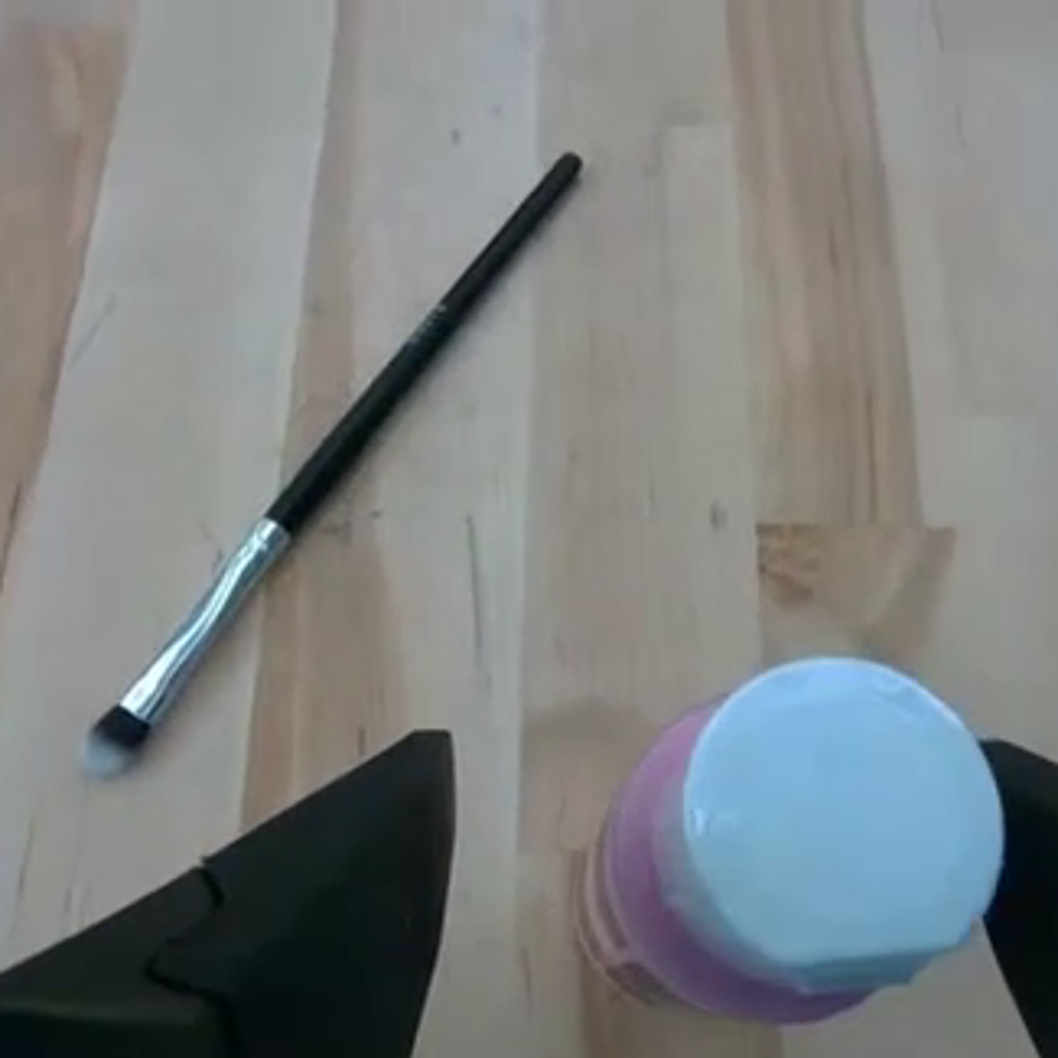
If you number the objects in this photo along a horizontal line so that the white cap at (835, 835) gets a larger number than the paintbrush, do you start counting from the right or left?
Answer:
Left.
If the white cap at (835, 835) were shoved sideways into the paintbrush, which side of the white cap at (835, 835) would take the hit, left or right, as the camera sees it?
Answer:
Left.
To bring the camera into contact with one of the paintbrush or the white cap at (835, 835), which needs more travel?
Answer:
The paintbrush.
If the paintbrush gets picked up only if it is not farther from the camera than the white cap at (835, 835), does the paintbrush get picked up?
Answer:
No.
